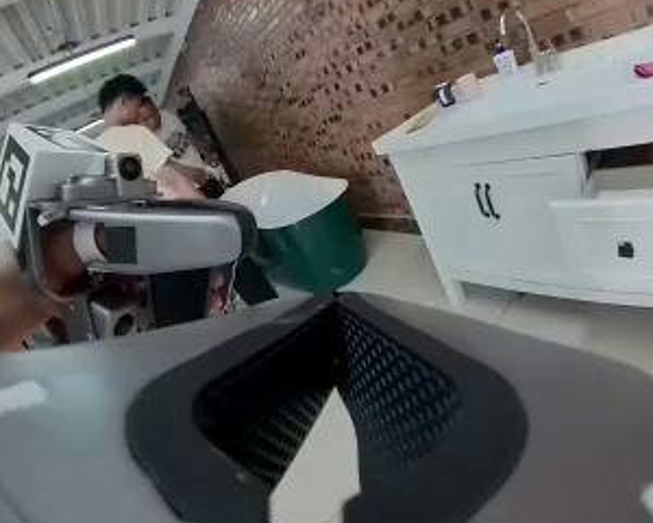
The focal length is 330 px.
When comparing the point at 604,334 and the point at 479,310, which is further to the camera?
the point at 479,310

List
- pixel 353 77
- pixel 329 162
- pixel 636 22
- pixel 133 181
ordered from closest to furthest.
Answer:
pixel 133 181 < pixel 636 22 < pixel 353 77 < pixel 329 162

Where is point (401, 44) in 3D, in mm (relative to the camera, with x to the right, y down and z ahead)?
(373, -1037, 1336)

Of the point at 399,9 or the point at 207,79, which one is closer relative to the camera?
the point at 399,9

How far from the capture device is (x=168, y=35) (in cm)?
429.0

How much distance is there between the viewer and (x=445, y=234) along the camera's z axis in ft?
3.979

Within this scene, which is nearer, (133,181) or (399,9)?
(133,181)

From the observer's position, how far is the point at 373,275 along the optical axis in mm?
1988

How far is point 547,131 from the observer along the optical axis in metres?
0.675

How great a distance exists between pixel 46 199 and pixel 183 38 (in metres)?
4.924

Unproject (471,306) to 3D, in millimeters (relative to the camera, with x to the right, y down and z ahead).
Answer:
(607, 215, 1393)

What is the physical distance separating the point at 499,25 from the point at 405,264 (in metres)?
1.343

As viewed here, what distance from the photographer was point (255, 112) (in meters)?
3.022

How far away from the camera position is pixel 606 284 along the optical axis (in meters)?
0.806

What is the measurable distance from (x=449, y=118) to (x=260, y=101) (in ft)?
7.758

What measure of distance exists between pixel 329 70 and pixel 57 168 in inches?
80.38

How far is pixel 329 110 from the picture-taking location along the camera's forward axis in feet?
6.876

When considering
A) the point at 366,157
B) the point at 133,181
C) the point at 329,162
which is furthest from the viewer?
the point at 329,162

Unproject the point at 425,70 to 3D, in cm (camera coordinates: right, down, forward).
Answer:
(48.0, -88.1, 133.5)

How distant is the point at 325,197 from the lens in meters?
1.934

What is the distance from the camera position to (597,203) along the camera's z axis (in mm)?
690

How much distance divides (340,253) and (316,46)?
52.49 inches

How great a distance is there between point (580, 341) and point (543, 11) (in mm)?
1157
